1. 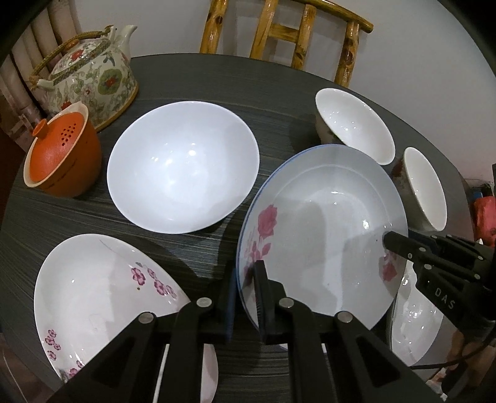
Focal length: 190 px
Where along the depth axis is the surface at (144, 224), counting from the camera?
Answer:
10.4 centimetres
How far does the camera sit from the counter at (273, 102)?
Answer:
22.0 centimetres
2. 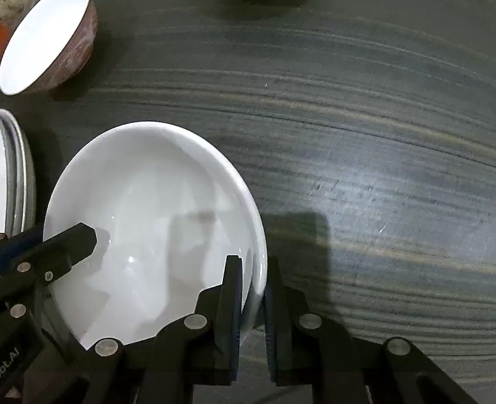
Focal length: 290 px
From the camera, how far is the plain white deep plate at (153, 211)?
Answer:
13.8 centimetres
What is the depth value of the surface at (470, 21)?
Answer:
14.0 centimetres
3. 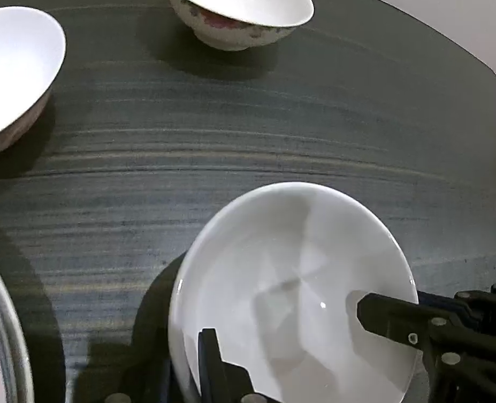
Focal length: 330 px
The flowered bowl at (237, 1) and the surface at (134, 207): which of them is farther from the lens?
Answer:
the flowered bowl at (237, 1)
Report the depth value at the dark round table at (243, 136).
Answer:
20.4 centimetres
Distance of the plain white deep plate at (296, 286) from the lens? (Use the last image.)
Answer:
15.3 centimetres
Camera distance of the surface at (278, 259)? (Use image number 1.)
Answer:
13.4 centimetres
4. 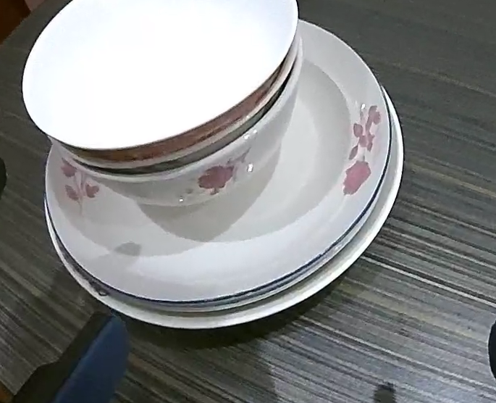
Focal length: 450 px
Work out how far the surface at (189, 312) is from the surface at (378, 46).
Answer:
21.5 centimetres
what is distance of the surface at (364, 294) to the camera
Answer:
20.0 centimetres
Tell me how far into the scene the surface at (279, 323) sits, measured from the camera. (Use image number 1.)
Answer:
6.7 centimetres
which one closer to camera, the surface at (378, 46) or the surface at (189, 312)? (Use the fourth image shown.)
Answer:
the surface at (189, 312)
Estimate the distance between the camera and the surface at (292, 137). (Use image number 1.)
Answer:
20.3 centimetres
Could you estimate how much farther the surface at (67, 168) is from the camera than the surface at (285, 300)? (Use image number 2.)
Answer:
2.5 centimetres
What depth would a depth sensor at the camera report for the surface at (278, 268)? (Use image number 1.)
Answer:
13.3 centimetres
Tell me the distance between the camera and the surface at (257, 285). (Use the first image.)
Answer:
9.1 centimetres
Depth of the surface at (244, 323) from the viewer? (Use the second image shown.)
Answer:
9.8 centimetres
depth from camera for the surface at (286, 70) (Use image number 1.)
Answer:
25.9 centimetres
